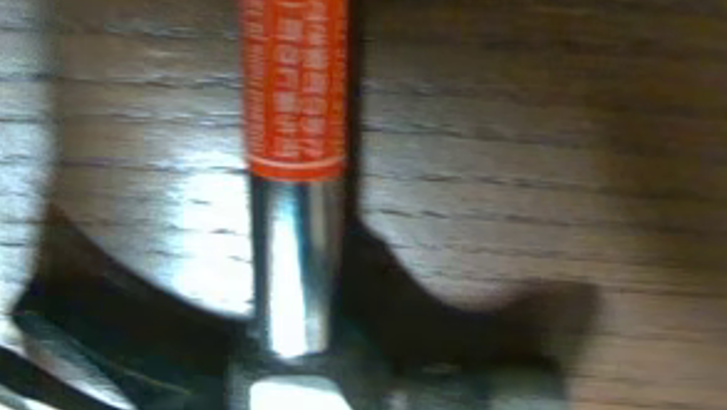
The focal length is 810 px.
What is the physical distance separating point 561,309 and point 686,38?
35mm

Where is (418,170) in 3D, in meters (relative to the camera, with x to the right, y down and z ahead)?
(0.006, -0.004, 0.090)

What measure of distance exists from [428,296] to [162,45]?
0.042 m

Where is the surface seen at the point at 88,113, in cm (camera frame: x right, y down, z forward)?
(-3.0, -1.0, 8.9)

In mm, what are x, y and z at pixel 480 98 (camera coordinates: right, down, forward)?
(13, -11, 86)

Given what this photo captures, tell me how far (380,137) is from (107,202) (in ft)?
0.108

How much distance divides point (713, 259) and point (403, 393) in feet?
0.130

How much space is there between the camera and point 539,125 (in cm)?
8.7

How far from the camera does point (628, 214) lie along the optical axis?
92 millimetres

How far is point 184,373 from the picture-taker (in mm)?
101

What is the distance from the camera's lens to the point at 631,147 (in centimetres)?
8.8

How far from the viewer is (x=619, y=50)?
0.083 m

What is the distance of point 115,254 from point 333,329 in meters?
0.029

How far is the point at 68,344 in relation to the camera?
100 mm

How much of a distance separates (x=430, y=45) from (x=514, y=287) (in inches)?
1.23

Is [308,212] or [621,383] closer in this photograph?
[308,212]

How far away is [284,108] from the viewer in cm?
7.5

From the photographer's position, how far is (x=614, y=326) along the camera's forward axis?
98 millimetres

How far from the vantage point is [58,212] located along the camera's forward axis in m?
0.095
